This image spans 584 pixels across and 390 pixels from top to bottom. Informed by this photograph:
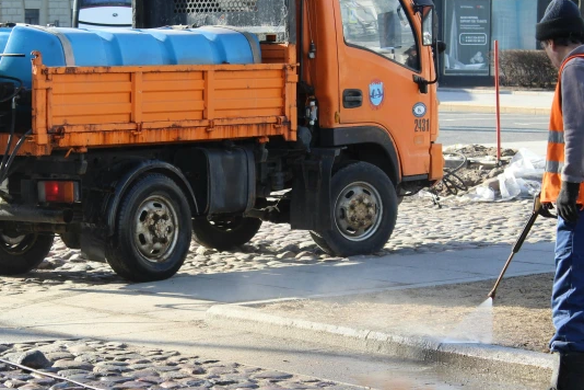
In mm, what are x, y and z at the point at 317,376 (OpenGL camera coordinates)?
(138, -976, -7281)

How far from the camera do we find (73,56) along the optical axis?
9.43m

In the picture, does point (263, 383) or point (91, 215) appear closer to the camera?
point (263, 383)

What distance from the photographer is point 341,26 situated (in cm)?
1126

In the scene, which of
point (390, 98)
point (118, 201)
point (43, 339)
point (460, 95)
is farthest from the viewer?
point (460, 95)

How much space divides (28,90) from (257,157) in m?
2.33

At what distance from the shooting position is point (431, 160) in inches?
487

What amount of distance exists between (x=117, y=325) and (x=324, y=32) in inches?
143

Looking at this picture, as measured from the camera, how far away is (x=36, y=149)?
9.16 meters

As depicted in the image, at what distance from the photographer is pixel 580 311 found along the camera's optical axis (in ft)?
20.3

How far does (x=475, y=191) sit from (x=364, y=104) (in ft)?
16.1

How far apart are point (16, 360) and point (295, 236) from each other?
5.83 m

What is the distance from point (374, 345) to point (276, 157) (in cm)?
357

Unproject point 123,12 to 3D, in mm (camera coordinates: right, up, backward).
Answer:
(-3637, 3921, -28931)

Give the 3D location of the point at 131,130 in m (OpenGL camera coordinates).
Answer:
(-1.16, 0.46, -9.72)

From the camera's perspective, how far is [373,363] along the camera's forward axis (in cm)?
768

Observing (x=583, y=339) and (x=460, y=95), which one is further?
(x=460, y=95)

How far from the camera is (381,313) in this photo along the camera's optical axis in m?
8.71

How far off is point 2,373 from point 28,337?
3.64 ft

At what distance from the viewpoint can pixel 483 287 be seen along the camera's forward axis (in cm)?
973

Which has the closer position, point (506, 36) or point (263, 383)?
point (263, 383)

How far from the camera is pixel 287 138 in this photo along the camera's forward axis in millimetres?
10874

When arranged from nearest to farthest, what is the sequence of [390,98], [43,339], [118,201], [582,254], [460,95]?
1. [582,254]
2. [43,339]
3. [118,201]
4. [390,98]
5. [460,95]
